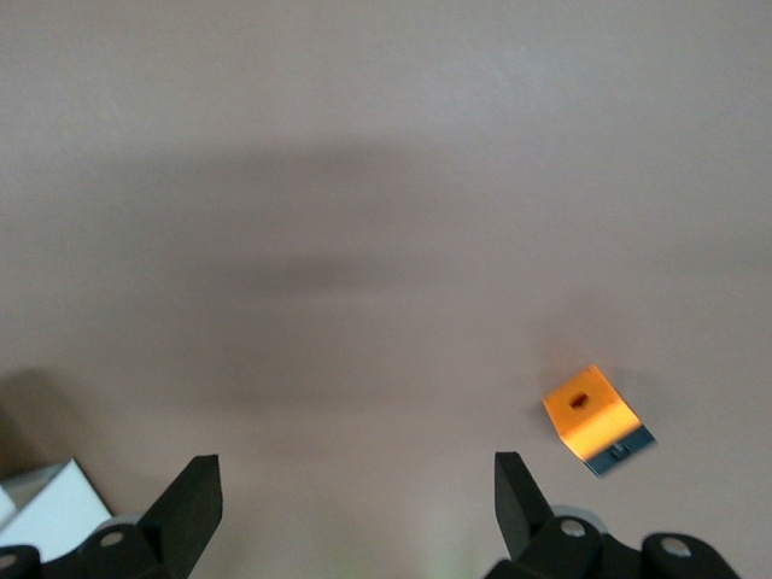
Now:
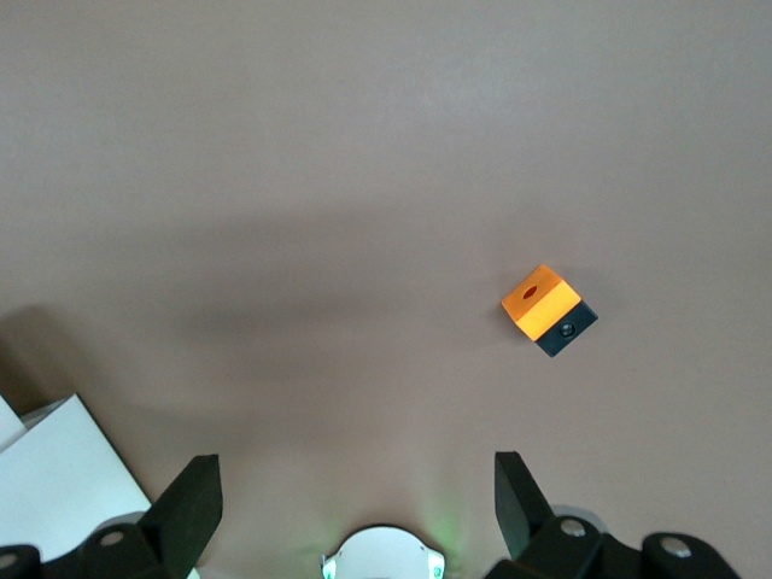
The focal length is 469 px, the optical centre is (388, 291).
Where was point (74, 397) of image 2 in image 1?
[72, 464]
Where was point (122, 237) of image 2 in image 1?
[130, 306]
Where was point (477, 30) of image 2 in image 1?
[545, 109]
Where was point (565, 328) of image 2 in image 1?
[618, 450]
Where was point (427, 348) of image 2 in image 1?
[457, 439]
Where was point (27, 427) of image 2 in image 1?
[18, 506]
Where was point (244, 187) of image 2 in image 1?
[266, 263]
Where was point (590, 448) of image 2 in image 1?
hidden
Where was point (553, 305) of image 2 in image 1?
[607, 426]
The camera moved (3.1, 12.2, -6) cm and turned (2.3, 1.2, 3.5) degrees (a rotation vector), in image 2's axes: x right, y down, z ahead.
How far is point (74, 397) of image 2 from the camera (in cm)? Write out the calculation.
In image 1: (72, 464)
Lens distortion: small
With the camera's turn undone = (72, 464) rotated by (-2.3, -1.2, -3.5) degrees = (64, 508)
Parallax in y = 508 - 397 = 111 px
Pixels from centre = 508 - 291 = 217 px
Depth = (focal length * move down - pixels from centre * move ahead) / parallax = (469 * 12.2 - 217 * (-6)) / 111 = (5721.8 - (-1302)) / 111 = 7023.8 / 111 = 63.3 cm
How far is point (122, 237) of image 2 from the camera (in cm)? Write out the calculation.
In image 1: (130, 306)
Lens distortion: small
With the camera's turn undone = (130, 306) rotated by (-2.3, -1.2, -3.5) degrees = (118, 341)
Parallax in y = 341 - 237 = 104 px
Pixels from centre = 341 - 291 = 50 px
Depth = (focal length * move down - pixels from centre * move ahead) / parallax = (469 * 12.2 - 50 * (-6)) / 104 = (5721.8 - (-300)) / 104 = 6021.8 / 104 = 57.9 cm
